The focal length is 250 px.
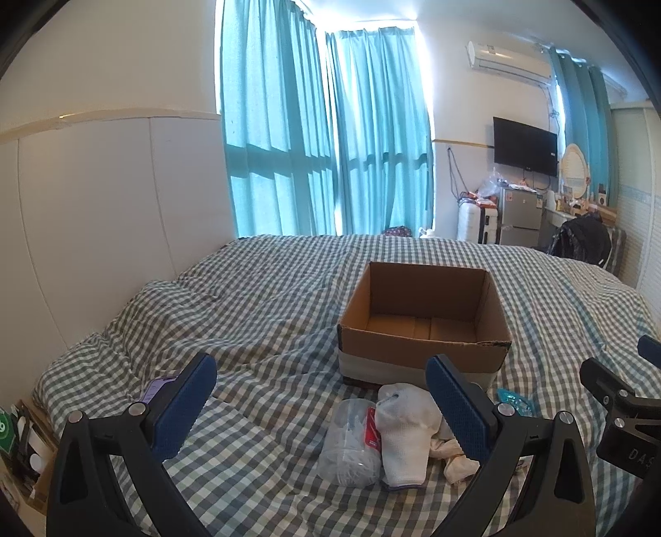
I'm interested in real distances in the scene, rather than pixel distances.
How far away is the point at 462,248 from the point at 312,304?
1.568ft

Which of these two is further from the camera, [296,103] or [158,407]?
[296,103]

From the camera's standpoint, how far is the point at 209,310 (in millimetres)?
519

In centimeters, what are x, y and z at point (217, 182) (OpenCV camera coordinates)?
(-37.1, -35.9, 80.9)

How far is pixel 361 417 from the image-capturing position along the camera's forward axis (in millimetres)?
236

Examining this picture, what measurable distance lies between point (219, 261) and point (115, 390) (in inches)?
19.23

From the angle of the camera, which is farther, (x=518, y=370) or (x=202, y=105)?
(x=202, y=105)

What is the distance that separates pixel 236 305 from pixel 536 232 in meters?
2.241

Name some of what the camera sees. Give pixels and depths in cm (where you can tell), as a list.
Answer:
- white cloth (403, 434): 20.1 cm
- white headboard wall (103, 215)
- clear plastic jar (351, 444)

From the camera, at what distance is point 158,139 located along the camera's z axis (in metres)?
0.523

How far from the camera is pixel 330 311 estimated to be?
47.7cm

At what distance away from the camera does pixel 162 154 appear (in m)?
0.555

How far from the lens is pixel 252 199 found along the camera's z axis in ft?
3.849

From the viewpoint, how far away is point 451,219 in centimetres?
210.0

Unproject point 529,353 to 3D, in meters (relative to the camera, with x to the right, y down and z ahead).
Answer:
(0.355, 0.120, 0.311)

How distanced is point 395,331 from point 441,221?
2098 mm

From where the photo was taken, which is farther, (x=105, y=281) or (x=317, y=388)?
(x=105, y=281)

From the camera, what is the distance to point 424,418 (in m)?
0.210
